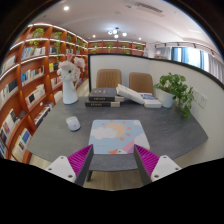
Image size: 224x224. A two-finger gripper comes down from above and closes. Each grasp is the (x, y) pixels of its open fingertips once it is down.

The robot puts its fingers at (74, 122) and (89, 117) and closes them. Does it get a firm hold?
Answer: No

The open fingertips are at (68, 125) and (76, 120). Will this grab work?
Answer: No

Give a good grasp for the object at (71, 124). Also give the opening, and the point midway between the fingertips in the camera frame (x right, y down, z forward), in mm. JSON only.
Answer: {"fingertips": [[66, 126], [79, 121]], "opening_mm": 81, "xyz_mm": [-202, 62, 418]}

